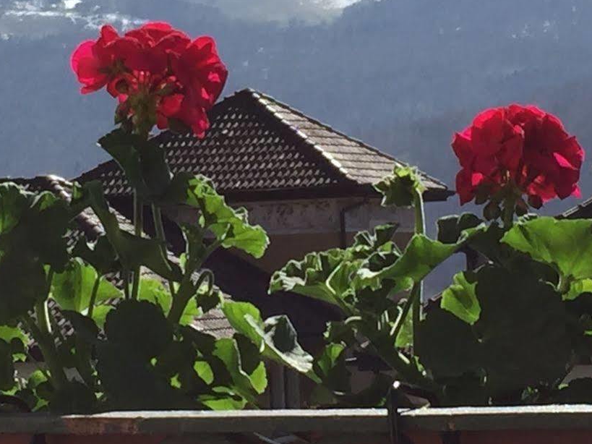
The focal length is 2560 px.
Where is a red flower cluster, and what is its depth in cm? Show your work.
Pixel: (153, 76)
Edge pixels: (72, 56), (221, 92)
Apparent size = sqrt((221 - 72)**2 + (92 - 56)**2) = 153 px
Physical size ~ 10.0 cm
Distance = focal length * physical size / apparent size = 2560 * 10.0 / 153 = 167.3 cm
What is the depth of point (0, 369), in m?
1.658
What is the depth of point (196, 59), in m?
1.679
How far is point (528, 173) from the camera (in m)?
1.695
